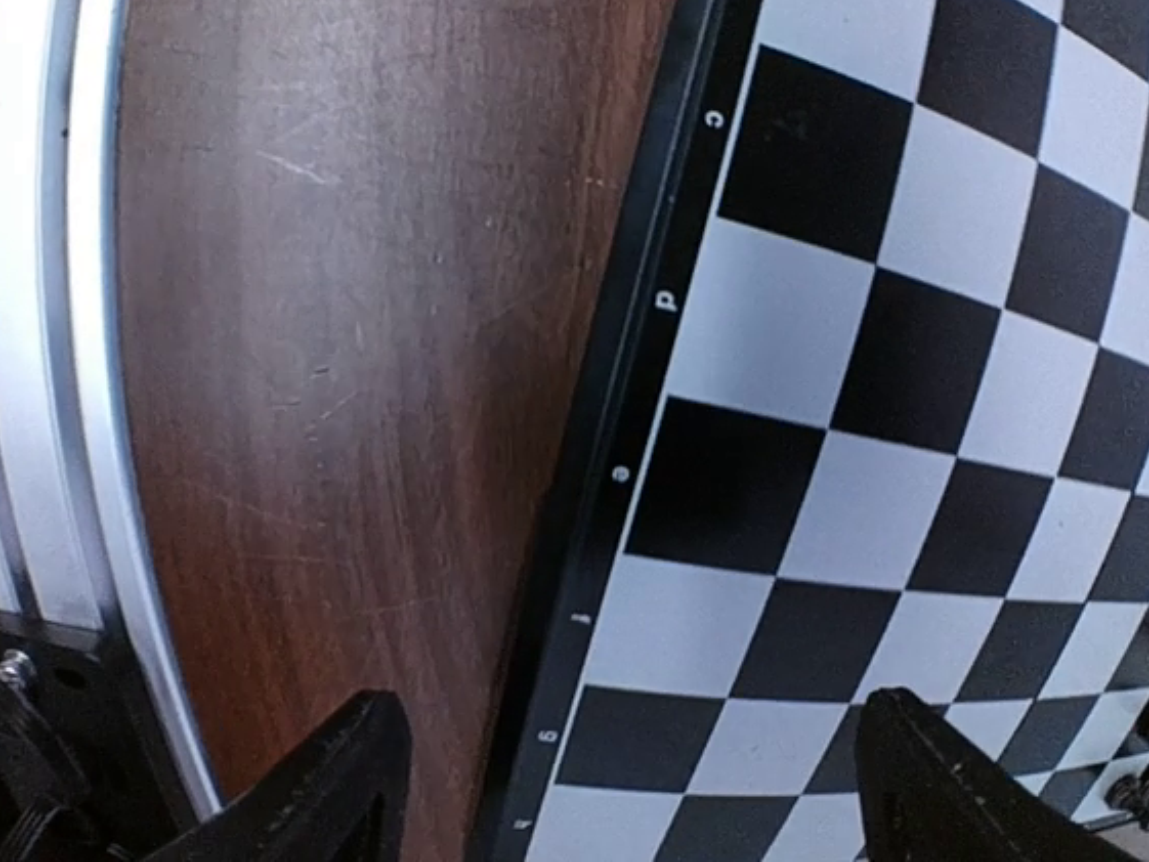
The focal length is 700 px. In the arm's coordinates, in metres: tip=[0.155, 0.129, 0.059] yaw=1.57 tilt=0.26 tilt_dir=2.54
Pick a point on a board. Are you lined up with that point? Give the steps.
Board: pixel (928, 433)
Where the gripper would land: (603, 611)
Offset right in the picture ≈ 0.066 m
Offset up in the picture ≈ 0.032 m
Picture right, in the arm's axes = (cos(yaw), sin(yaw)) = (cos(1.57), sin(1.57)) = (0.001, 1.000)
Picture up, in the arm's axes = (-sin(yaw), cos(yaw)) = (-1.000, 0.001)
Move = offset right × picture right + offset up × picture up = 0.066 × (0.001, 1.000) + 0.032 × (-1.000, 0.001) = (-0.032, 0.066) m
New position = tip + move = (0.155, 0.129) + (-0.032, 0.066) = (0.123, 0.195) m
Length of the move = √((-0.032)² + 0.066²) = 0.073 m
Lined up (within 0.02 m)? 0.073 ≥ 0.02, so no
